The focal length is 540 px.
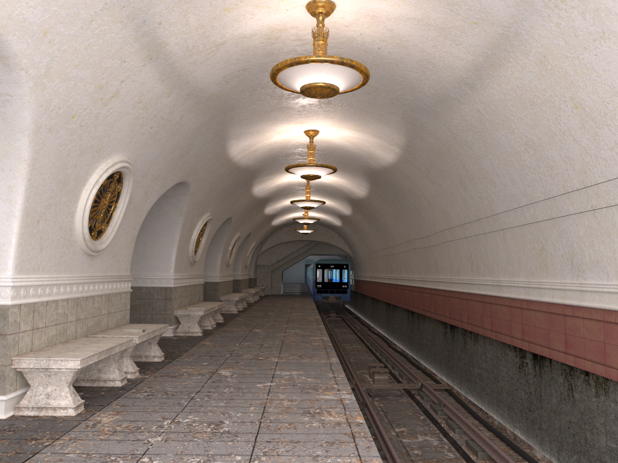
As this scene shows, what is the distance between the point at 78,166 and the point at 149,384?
2.53 m

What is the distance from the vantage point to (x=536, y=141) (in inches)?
231

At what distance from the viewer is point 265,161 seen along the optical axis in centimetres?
1210

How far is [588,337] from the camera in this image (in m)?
5.64

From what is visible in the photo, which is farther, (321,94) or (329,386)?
(329,386)

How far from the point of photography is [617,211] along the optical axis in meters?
4.97

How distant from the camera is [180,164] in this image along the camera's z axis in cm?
848

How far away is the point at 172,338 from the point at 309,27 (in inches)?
262

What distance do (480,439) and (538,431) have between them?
29.4 inches

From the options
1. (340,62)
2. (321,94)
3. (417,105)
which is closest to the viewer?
(340,62)

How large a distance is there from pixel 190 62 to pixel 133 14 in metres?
1.38

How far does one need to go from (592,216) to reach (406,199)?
692 cm

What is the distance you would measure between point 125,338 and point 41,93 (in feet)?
9.81

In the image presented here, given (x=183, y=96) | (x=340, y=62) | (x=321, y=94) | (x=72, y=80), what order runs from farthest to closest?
(x=183, y=96) → (x=321, y=94) → (x=340, y=62) → (x=72, y=80)

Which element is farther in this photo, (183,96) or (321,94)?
(183,96)

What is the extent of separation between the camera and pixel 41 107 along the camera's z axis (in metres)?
4.43

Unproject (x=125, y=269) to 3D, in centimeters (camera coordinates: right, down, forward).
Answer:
(-266, 55, 776)

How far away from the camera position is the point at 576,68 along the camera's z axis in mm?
4572

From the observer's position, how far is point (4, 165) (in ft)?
15.2

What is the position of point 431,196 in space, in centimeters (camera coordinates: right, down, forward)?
(239, -68, 1047)

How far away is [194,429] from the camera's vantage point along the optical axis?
4371mm

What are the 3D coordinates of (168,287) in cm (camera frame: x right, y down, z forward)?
(-281, 113, 1069)

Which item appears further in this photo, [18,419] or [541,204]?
[541,204]
